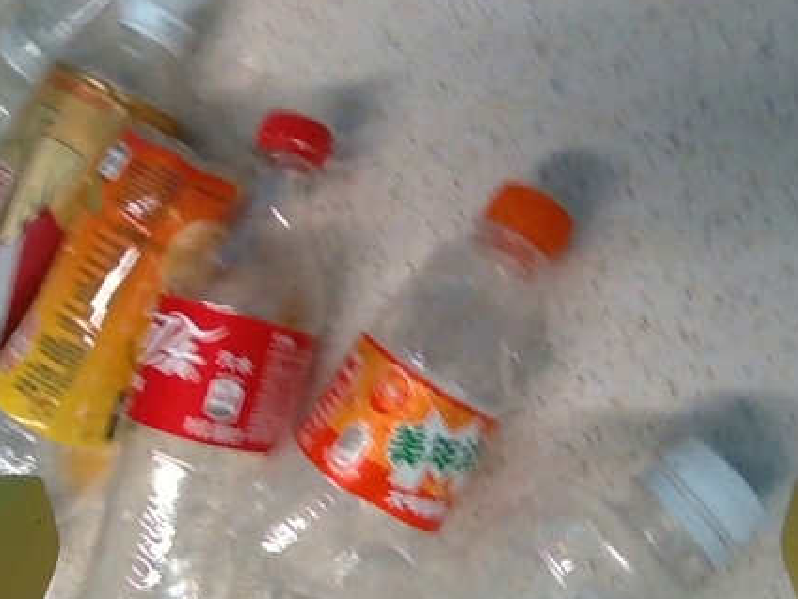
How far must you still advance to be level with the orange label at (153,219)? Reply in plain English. 19.2 centimeters forward.
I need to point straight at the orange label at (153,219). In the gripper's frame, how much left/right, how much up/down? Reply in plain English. The gripper should go 10.1 centimeters left and 4.9 centimeters down.
